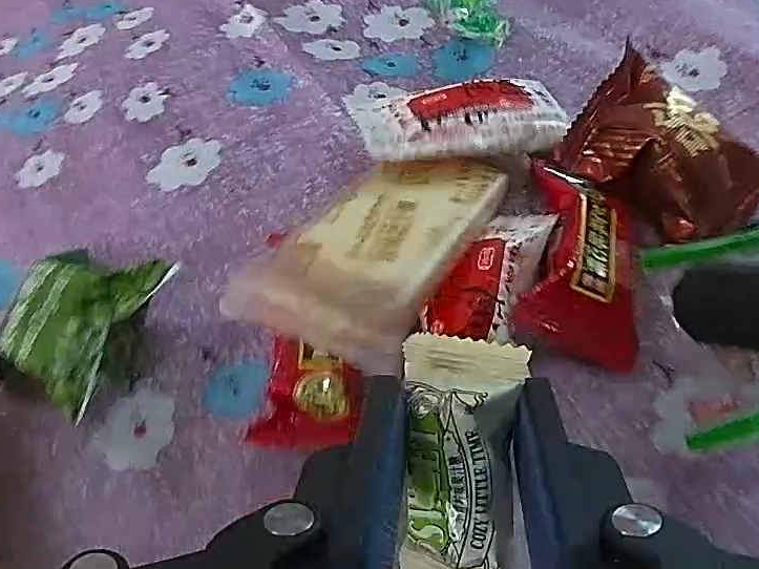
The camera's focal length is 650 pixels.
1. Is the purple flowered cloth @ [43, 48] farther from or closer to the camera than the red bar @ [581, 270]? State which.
Farther
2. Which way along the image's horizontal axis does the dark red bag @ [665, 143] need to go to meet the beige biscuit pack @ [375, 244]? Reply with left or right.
Left
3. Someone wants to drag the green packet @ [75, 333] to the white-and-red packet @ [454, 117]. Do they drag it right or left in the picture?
Right
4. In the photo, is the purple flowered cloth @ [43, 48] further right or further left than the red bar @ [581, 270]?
Left
